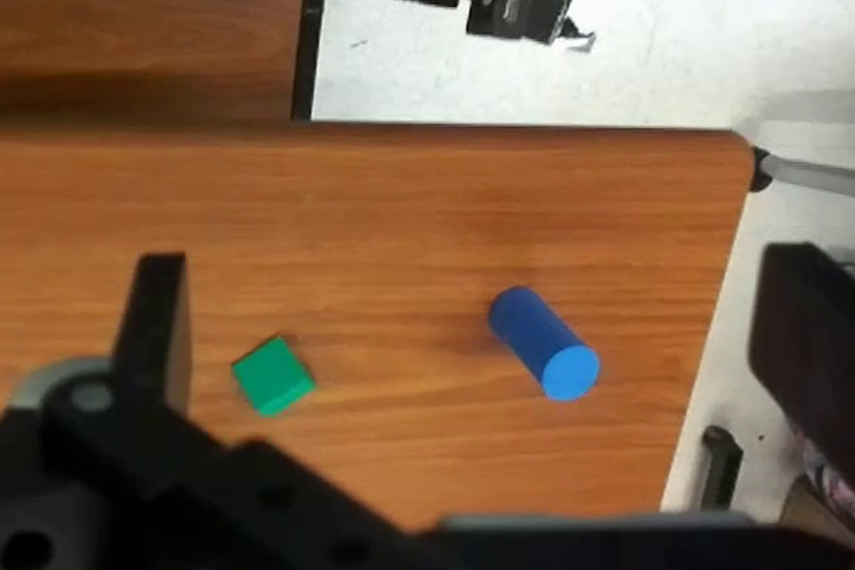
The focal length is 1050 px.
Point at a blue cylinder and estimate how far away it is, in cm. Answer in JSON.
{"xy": [530, 328], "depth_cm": 52.0}
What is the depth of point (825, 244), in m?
1.538
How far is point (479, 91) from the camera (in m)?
1.327
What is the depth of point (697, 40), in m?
1.371
